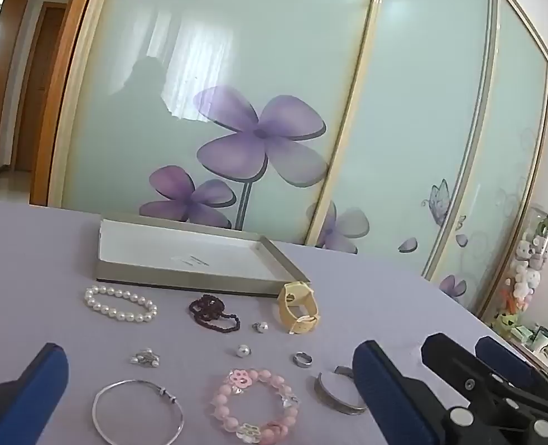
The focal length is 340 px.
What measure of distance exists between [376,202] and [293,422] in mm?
1169

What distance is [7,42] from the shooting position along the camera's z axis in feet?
7.584

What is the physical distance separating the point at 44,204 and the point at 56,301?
63.9cm

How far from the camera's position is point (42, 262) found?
351mm

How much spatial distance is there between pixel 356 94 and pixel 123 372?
1.079 meters

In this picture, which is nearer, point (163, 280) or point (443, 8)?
point (163, 280)

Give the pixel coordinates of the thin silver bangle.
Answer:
[137,416]

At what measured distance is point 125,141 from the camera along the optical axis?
0.846 metres

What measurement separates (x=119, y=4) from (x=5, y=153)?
3327 mm

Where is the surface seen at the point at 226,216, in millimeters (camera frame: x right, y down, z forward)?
(-144, -20, 1045)

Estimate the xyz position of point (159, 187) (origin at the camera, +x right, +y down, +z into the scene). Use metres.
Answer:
(-0.320, -0.102, 0.929)

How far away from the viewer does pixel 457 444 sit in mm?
59

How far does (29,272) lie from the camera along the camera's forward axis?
31.9cm

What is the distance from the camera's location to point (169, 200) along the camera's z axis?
95.4 cm

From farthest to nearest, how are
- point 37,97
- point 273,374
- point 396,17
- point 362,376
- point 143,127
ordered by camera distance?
point 37,97
point 396,17
point 143,127
point 273,374
point 362,376

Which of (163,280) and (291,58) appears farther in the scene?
(291,58)

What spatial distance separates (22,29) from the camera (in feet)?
8.239

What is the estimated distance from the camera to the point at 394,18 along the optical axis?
1070 millimetres
